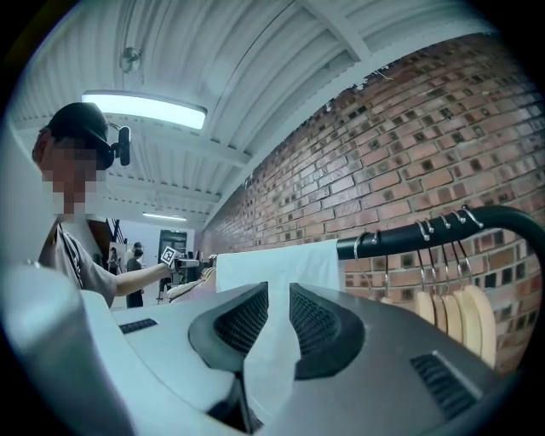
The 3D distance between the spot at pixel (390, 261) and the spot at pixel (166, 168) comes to 285.1 cm.
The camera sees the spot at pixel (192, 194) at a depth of 250.2 cm.
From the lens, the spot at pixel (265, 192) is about 110.5 cm away.
